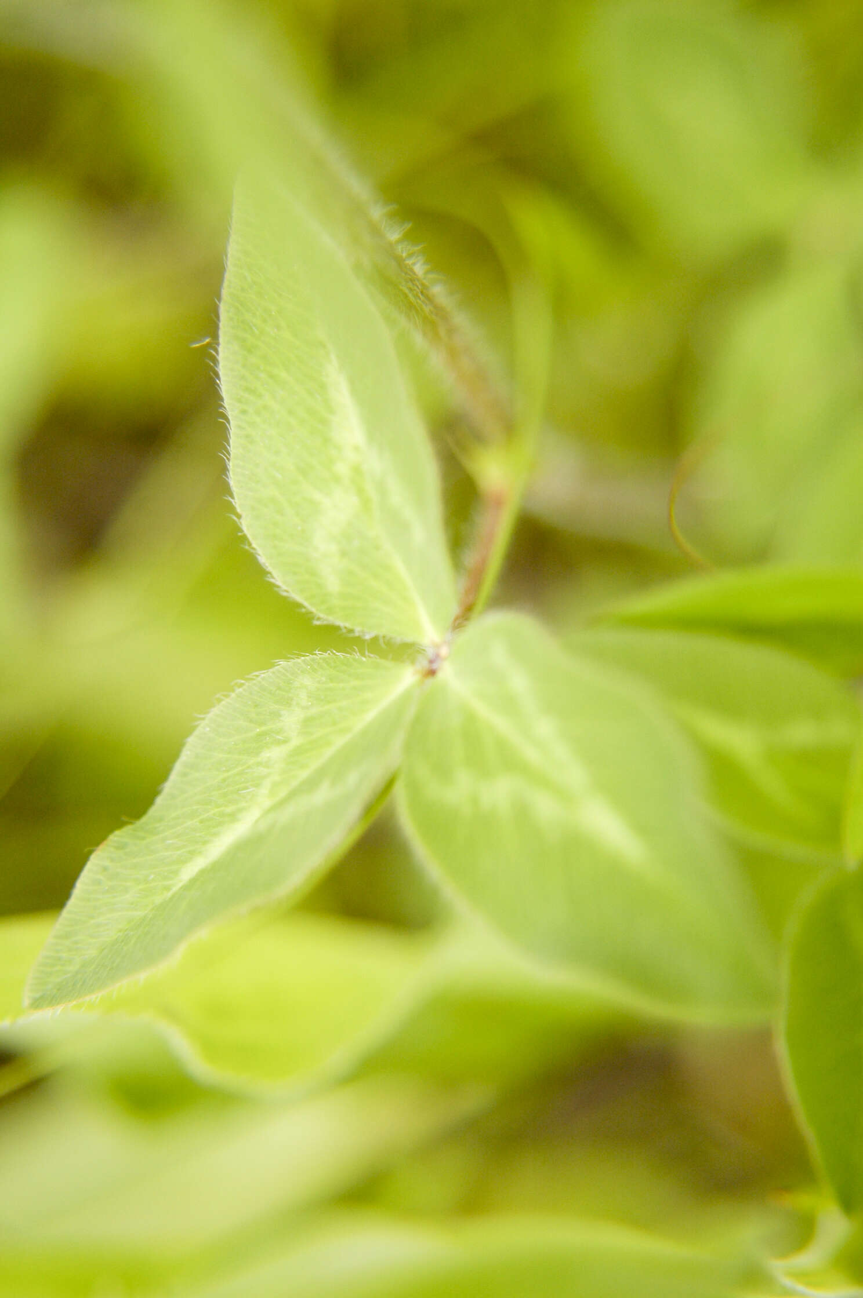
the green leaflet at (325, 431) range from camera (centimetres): 8.0
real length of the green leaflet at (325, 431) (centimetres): 2.9
